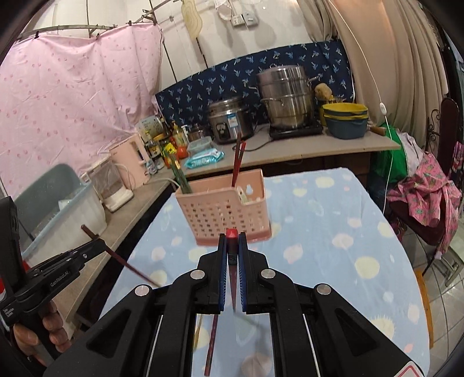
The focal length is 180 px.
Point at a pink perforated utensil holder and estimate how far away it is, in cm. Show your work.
Position in the image: (215, 208)
Edge pixels: (185, 218), (266, 203)
Span in the image = sqrt((266 - 185)**2 + (218 - 203)**2) = 82 px
Physical span ~ 18.1 cm
Depth = focal length * physical span / span in the image = 180 * 18.1 / 82 = 39.7 cm
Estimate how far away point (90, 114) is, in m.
0.661
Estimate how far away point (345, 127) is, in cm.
64.4
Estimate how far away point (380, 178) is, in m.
0.722
